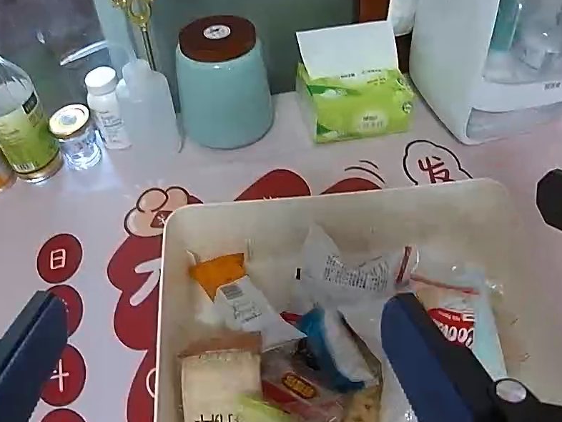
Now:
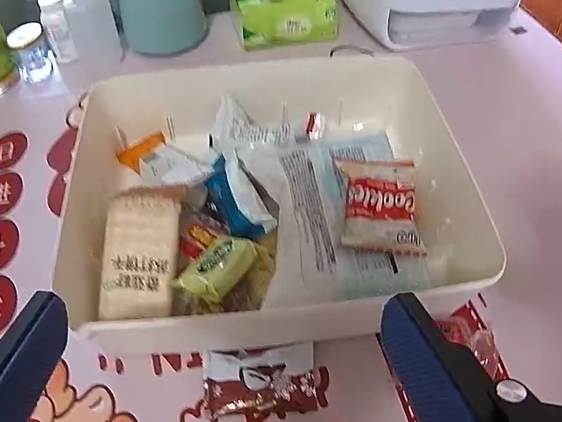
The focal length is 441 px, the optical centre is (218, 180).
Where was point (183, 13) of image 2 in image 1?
[251, 103]
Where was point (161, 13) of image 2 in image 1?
[227, 103]
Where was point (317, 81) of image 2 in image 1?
[410, 206]
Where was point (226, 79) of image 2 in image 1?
[317, 207]
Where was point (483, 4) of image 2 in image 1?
[560, 97]
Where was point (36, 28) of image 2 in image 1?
[83, 112]
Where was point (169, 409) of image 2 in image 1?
out of view
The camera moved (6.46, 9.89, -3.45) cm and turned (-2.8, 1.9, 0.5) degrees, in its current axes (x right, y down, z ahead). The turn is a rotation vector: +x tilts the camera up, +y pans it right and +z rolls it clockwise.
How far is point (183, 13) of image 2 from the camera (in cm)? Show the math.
In image 1: (251, 103)
Lens distortion: too large to triangulate
Estimated depth: about 52.5 cm
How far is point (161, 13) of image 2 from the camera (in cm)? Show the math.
In image 1: (227, 103)
Lens distortion: too large to triangulate
Estimated depth: about 51.2 cm
